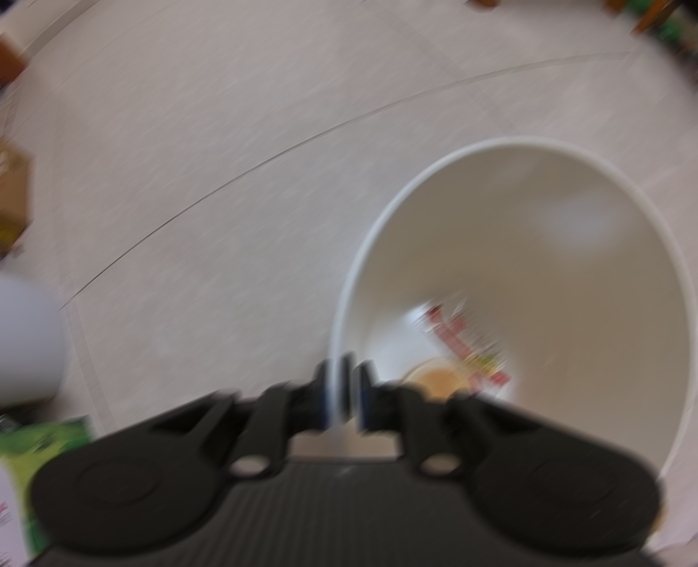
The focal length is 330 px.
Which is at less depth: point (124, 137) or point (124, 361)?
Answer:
point (124, 361)
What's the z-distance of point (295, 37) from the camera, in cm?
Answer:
48.0 cm
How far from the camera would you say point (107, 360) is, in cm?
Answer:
39.1 cm
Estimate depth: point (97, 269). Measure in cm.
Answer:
41.5 cm
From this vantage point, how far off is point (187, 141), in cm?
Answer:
44.5 cm
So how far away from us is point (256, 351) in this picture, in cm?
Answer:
39.4 cm
